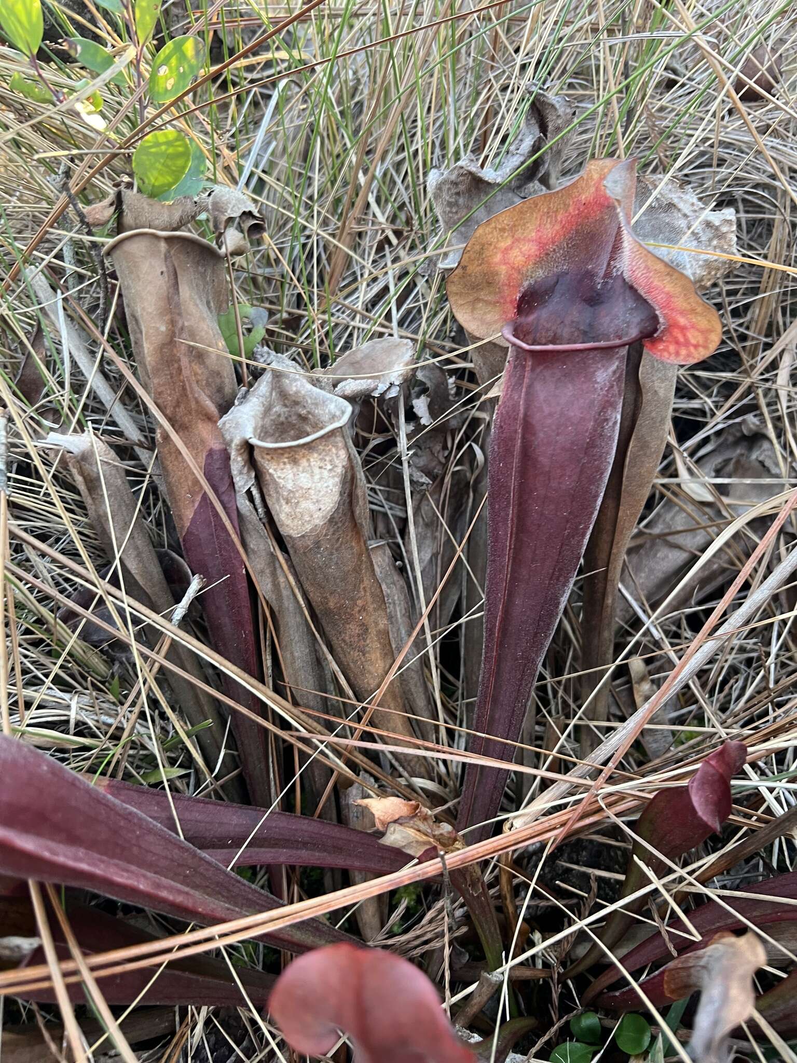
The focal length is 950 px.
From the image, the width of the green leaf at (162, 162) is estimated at 0.017 m.
